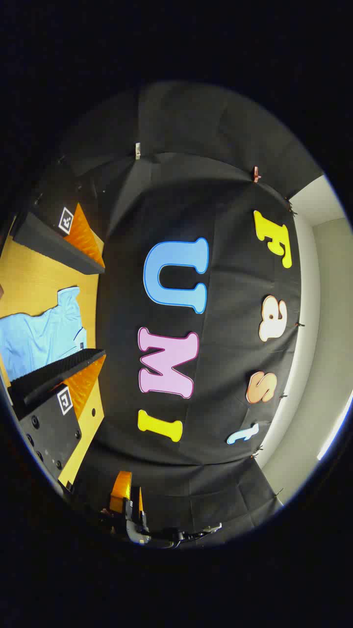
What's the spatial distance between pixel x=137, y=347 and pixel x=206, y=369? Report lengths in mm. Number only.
392
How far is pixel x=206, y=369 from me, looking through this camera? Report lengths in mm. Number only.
696
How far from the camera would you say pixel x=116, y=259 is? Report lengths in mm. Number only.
737
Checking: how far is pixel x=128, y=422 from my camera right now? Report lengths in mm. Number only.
760
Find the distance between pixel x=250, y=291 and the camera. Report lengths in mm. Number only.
672
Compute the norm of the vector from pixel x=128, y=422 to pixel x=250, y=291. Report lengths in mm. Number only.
1078
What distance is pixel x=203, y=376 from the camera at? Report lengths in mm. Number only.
699
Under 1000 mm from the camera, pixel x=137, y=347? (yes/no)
Yes
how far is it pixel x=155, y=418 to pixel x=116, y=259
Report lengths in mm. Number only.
894
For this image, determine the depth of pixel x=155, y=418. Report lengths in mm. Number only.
729
